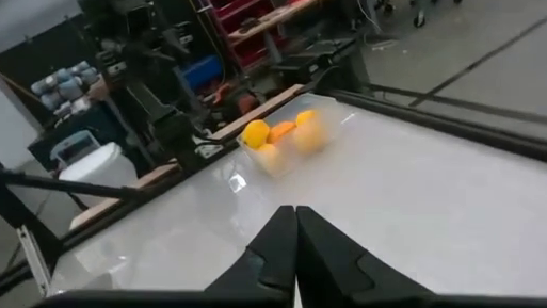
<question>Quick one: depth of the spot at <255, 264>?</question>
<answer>2.6 inches.</answer>
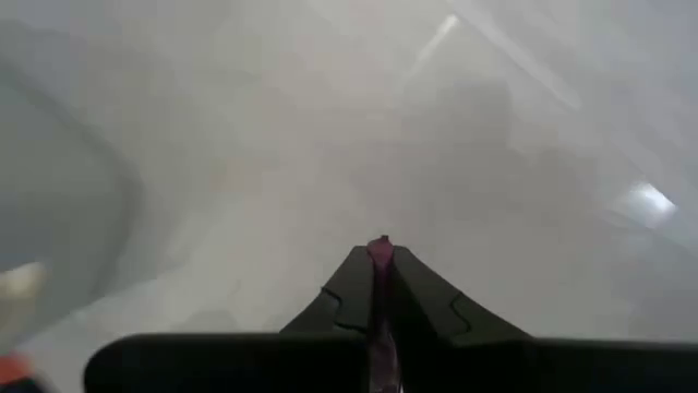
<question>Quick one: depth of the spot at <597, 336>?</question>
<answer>6.1 inches.</answer>
